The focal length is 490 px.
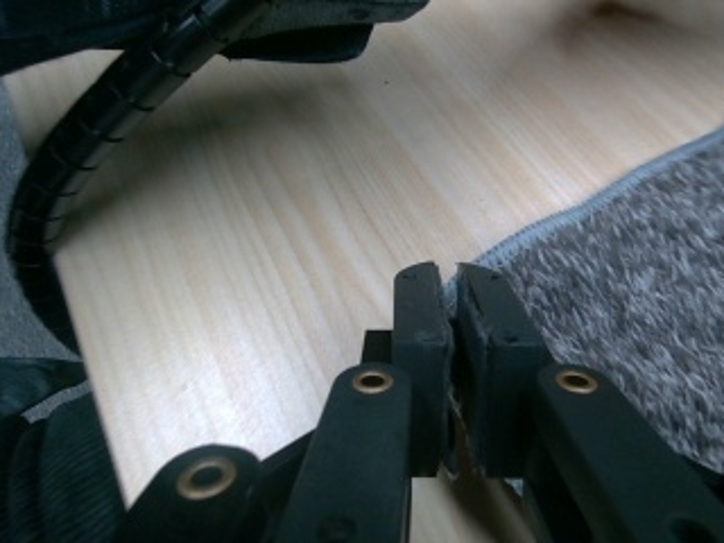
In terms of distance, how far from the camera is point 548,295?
4.99 inches

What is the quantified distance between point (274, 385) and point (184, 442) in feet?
0.081

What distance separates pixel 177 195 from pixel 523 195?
0.351 feet

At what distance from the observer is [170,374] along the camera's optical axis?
13.1 centimetres

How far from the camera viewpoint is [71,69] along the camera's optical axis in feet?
0.609

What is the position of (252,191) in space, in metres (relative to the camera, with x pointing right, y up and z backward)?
(-0.034, 0.025, -0.156)

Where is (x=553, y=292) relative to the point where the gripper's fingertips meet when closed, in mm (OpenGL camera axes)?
(33, 1, -18)

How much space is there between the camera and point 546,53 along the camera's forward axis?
0.177 meters

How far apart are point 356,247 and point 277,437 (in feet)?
0.183

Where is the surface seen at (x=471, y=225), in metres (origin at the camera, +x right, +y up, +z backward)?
(0.033, 0.014, -0.145)

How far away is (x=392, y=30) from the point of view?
18.8 centimetres

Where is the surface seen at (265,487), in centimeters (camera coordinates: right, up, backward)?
(-1.2, -2.7, -6.1)

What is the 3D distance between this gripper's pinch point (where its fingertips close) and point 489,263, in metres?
0.024

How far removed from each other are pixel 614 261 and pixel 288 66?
13.1cm

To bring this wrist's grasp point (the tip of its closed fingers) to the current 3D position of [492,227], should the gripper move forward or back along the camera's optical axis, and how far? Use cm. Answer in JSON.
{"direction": "forward", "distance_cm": 3.3}

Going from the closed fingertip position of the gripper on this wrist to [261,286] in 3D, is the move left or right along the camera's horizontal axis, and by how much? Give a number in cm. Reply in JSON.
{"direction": "left", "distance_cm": 4.6}

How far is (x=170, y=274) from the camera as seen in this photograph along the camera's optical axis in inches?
5.69

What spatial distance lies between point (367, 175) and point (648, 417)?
0.104 metres

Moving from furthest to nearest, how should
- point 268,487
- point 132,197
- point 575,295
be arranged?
point 132,197
point 575,295
point 268,487

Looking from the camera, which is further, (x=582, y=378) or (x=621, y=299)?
(x=621, y=299)

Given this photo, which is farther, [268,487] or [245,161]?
[245,161]

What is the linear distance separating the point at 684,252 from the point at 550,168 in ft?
0.152

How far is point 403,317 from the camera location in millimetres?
83

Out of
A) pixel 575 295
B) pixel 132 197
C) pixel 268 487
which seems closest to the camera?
pixel 268 487

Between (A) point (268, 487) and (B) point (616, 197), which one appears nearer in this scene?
(A) point (268, 487)

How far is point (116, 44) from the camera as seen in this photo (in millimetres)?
116

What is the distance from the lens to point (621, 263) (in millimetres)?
134
